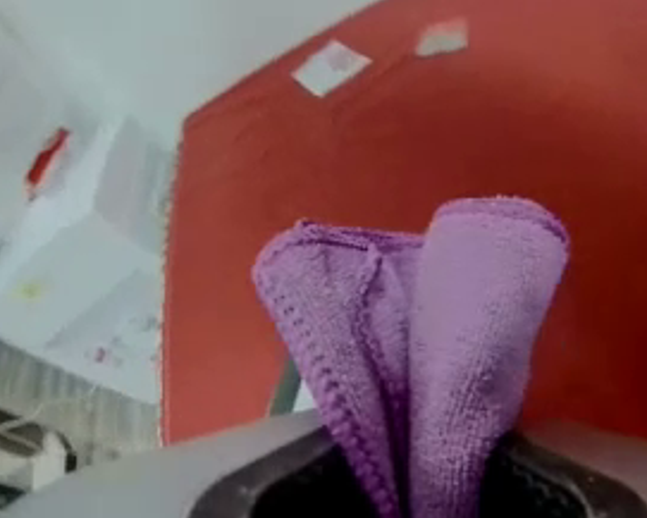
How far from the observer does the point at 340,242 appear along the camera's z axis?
0.338 ft

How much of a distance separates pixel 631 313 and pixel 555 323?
0.042 m

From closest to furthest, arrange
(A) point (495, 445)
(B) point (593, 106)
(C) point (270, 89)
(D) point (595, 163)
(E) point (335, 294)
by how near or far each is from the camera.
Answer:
(A) point (495, 445)
(E) point (335, 294)
(D) point (595, 163)
(B) point (593, 106)
(C) point (270, 89)

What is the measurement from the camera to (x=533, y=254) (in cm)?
8.2

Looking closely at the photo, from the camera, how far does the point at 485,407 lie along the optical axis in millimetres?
73

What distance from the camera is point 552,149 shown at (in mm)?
223

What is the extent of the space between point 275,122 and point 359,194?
8.53 inches

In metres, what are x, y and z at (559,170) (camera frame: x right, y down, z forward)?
(0.163, -0.061, 0.211)

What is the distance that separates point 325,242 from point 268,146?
0.354 metres

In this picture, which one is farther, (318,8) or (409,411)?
(318,8)

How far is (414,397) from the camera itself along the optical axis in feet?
0.272

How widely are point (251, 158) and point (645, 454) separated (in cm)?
43.8

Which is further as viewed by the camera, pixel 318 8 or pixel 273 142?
pixel 318 8

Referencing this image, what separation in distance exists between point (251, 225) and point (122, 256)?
0.659ft

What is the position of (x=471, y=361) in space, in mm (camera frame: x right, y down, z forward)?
(33, 24, 76)

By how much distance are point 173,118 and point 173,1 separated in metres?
0.205

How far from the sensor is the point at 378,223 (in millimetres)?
272

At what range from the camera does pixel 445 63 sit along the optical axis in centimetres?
35.2

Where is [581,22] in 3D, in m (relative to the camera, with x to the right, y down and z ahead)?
(0.273, -0.263, 0.281)

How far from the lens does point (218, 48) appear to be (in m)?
0.575

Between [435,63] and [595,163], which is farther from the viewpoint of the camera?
[435,63]

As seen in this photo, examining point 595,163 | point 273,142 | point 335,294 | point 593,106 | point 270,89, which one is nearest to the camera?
point 335,294

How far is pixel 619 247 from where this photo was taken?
164 millimetres
